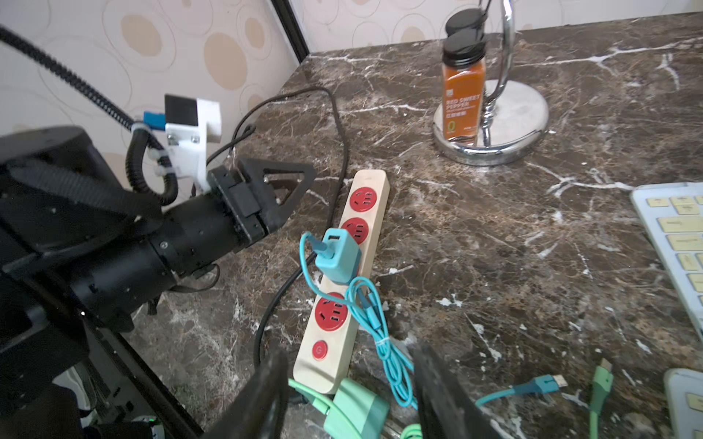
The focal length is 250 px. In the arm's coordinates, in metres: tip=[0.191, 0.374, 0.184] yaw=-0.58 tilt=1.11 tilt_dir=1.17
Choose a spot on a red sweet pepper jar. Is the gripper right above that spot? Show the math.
Red sweet pepper jar: pixel (462, 99)
Going straight down, the gripper lands at: (413, 386)
Gap right in the image ≈ 0.101 m
Gap up in the image ≈ 0.254 m
Image right, in the arm's axes = (cos(yaw), sin(yaw)) = (cos(-0.58), sin(-0.58)) = (0.836, -0.548)
Image up, in the arm's axes = (-sin(yaw), cos(yaw)) = (0.548, 0.836)
Move = gap right * image right + gap up * image up = 0.101 * (0.836, -0.548) + 0.254 * (0.548, 0.836) = (0.224, 0.157) m
New position = tip + move = (0.191, 0.374) + (0.224, 0.157) = (0.415, 0.531) m
Distance to move = sqrt(0.224^2 + 0.157^2) = 0.274 m
Lined up (within 0.02 m)? 0.274 >= 0.02, so no
